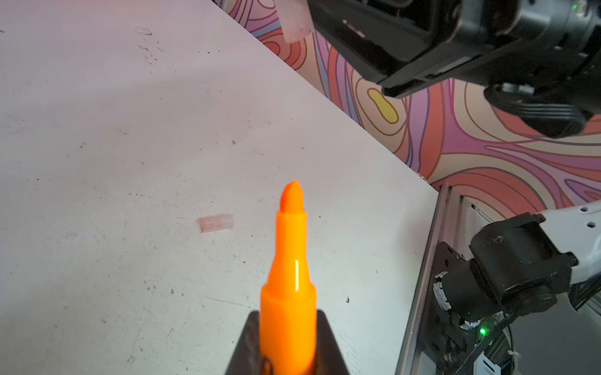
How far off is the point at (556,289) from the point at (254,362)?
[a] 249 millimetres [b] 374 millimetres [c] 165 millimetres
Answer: b
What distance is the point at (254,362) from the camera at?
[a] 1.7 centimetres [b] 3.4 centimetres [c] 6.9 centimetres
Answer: c
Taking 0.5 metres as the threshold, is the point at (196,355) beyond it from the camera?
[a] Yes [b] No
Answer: b
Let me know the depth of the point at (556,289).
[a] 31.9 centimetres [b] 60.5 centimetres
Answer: a
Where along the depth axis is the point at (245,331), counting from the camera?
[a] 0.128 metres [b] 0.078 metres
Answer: b
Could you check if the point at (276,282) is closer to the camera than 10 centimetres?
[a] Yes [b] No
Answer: a
